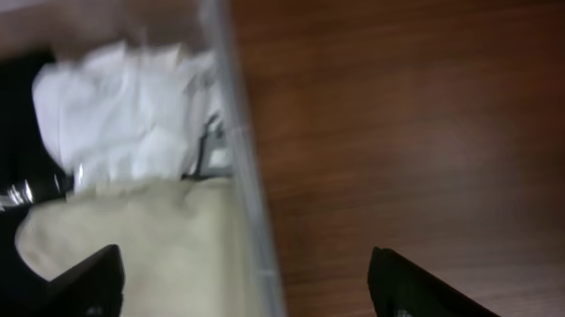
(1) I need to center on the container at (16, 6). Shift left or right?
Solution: left
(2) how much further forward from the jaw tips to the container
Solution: 28.7 centimetres
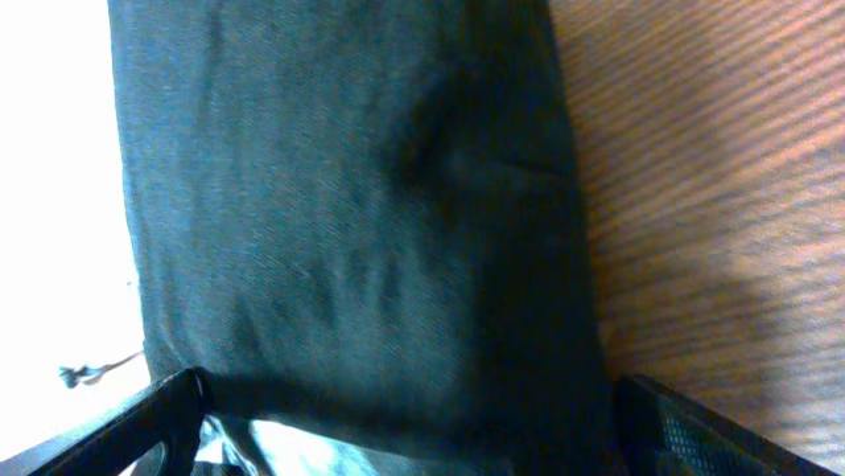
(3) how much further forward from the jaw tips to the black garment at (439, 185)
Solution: 2.1 centimetres
